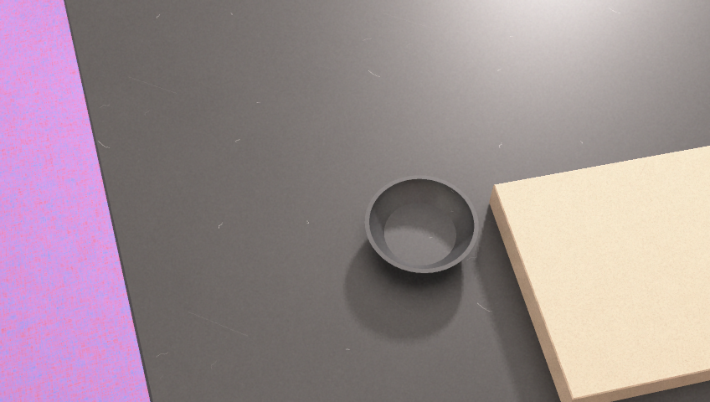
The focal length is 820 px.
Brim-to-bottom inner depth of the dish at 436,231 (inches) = 0.6
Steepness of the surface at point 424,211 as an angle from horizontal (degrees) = 0
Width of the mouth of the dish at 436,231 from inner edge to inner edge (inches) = 2.9
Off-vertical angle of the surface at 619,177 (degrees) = 90
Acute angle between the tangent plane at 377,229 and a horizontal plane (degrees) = 50
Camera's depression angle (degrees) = 57
